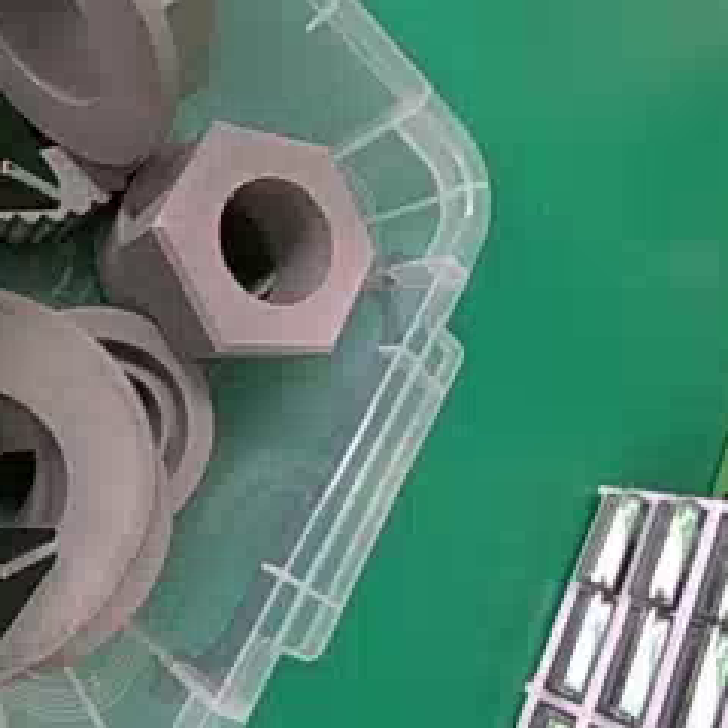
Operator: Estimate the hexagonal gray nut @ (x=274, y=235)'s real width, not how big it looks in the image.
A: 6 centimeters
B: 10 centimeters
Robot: B
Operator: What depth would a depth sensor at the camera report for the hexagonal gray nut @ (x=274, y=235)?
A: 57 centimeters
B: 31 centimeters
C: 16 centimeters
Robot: B
